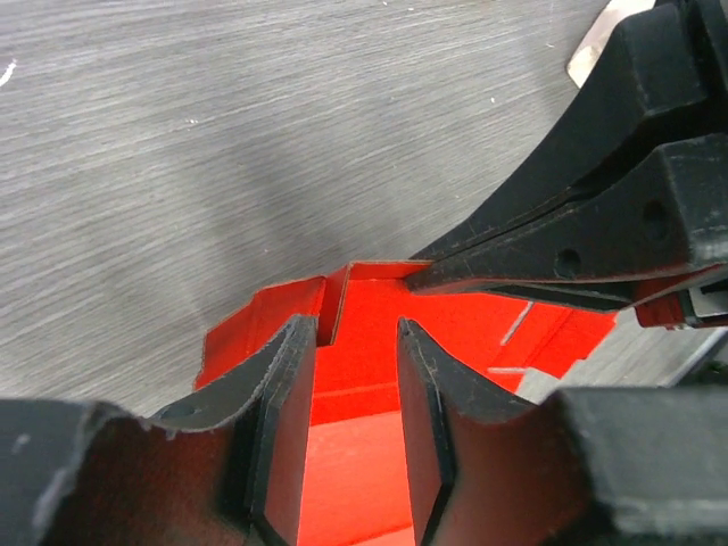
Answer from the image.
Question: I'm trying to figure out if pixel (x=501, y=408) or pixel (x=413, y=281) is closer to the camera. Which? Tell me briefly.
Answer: Pixel (x=501, y=408) is in front.

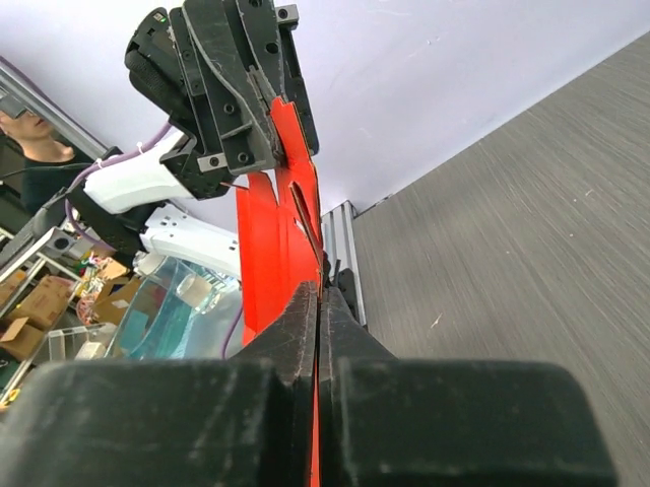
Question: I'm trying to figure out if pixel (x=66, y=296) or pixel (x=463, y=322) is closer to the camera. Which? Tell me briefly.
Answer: Pixel (x=463, y=322) is in front.

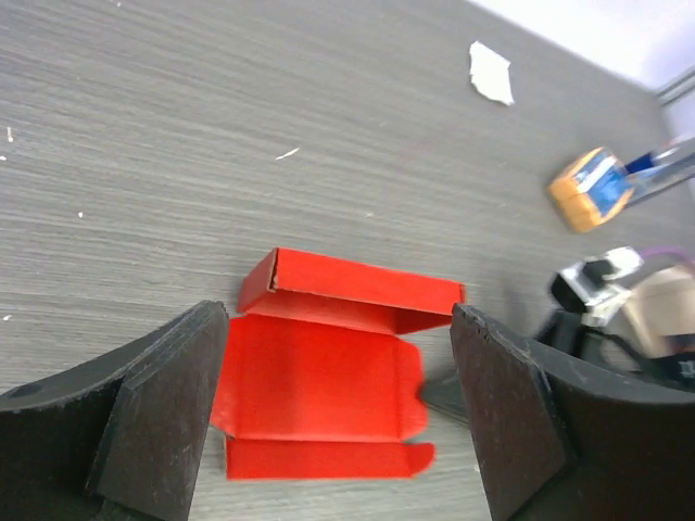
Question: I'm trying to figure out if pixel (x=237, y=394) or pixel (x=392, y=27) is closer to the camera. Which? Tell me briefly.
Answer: Pixel (x=237, y=394) is in front.

